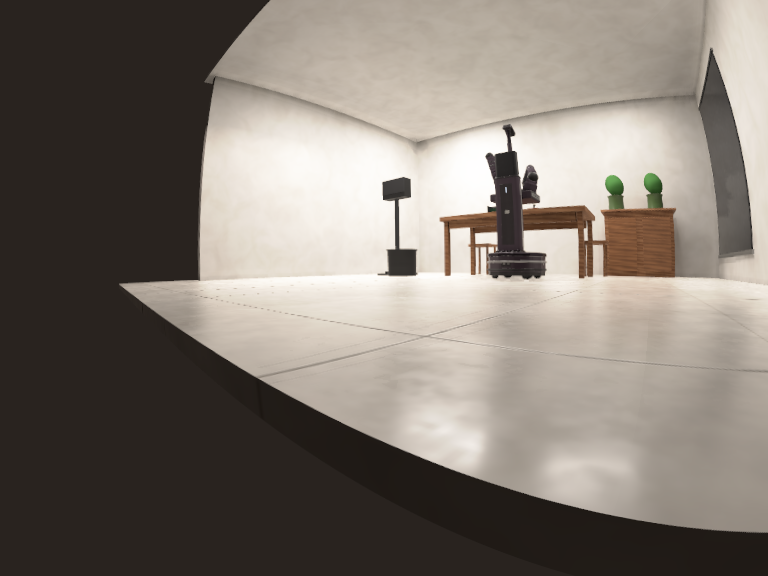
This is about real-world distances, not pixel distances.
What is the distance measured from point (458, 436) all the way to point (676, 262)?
18.922ft

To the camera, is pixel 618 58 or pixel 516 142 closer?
pixel 618 58

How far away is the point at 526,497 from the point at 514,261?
3.018m

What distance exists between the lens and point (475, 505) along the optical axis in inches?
6.36

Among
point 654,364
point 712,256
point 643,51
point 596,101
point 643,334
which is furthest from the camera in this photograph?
point 596,101

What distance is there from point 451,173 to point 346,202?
7.846ft

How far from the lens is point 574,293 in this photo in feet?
4.419

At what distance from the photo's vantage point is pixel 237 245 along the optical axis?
4356 millimetres

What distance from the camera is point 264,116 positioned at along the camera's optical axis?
4.479m

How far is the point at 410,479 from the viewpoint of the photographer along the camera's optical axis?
195mm

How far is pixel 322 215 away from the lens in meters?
5.410

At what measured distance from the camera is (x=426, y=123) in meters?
6.110

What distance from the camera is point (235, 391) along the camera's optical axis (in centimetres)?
39.2

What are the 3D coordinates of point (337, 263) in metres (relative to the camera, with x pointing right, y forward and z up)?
(-0.789, 5.684, 0.416)

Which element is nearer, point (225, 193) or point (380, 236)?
point (225, 193)

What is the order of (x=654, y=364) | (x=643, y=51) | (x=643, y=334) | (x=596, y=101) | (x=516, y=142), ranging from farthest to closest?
(x=516, y=142)
(x=596, y=101)
(x=643, y=51)
(x=643, y=334)
(x=654, y=364)

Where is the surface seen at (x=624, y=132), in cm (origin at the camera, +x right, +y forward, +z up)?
(398.0, 418.0, 257.3)

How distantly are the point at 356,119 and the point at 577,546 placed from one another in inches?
261.66

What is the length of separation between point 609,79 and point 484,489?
5.787m

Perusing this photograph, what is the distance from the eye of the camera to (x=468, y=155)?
6.317 metres

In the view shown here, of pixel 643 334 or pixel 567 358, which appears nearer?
pixel 567 358

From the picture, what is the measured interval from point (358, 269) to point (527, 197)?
3.636 meters

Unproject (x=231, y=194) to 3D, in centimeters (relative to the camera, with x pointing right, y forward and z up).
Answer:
(-211.3, 423.4, 129.6)
